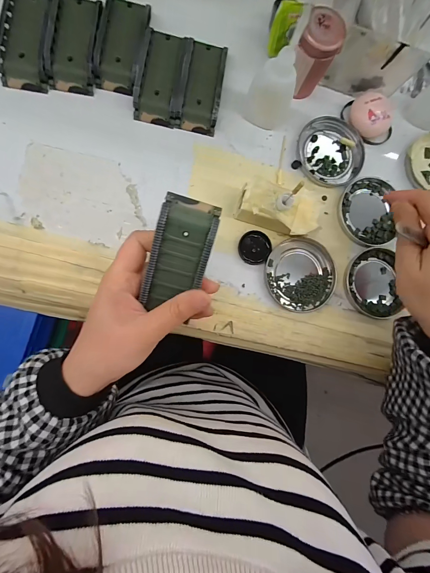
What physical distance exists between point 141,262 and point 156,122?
17.5 cm

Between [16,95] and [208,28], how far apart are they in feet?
0.708

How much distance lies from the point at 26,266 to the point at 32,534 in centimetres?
21.0

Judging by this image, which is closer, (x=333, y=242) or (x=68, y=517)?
(x=68, y=517)

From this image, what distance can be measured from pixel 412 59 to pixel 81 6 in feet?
1.115

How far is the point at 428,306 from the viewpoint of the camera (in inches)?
9.05

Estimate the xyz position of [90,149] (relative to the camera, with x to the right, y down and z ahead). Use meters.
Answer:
(-0.128, -0.142, 0.291)

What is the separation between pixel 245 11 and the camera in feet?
1.065

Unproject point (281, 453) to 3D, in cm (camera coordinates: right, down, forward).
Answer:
(5.1, 12.8, 21.6)

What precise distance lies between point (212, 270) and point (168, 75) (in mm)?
210

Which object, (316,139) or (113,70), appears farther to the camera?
(316,139)

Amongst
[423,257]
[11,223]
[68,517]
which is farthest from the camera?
[11,223]

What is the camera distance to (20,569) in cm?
12.7

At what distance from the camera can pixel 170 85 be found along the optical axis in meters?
0.295

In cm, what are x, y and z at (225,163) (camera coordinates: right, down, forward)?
(1.1, -13.4, 30.6)

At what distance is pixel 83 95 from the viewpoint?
294 mm

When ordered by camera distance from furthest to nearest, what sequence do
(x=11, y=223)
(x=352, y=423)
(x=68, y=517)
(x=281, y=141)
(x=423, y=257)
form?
(x=352, y=423)
(x=281, y=141)
(x=11, y=223)
(x=423, y=257)
(x=68, y=517)

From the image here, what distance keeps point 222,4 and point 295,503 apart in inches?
19.30

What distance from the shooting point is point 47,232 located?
0.277m

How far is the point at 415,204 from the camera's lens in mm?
238

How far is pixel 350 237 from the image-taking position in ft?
1.042

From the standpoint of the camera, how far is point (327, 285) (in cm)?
31.2
